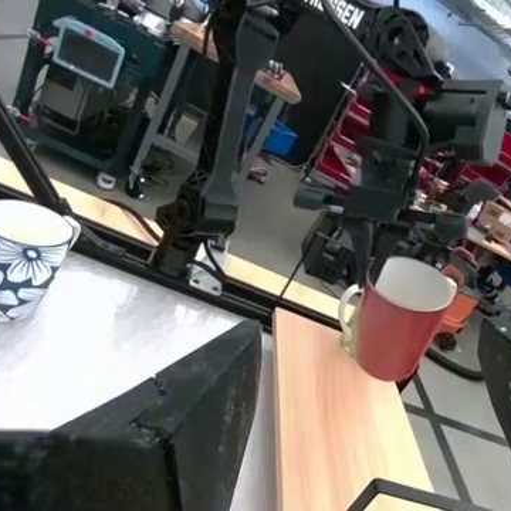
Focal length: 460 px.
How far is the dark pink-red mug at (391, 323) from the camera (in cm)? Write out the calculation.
Actual span: about 14.3 cm
Edges: (365, 371), (424, 263)
Apparent span = sqrt((424 - 365)^2 + (371 - 263)^2) = 123 px
Distance from the camera = focal length * actual span / apparent span = 460 * 14.3 / 123 = 53.5 cm
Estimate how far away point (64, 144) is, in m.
2.54
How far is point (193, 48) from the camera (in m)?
2.48
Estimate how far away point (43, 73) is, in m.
2.46
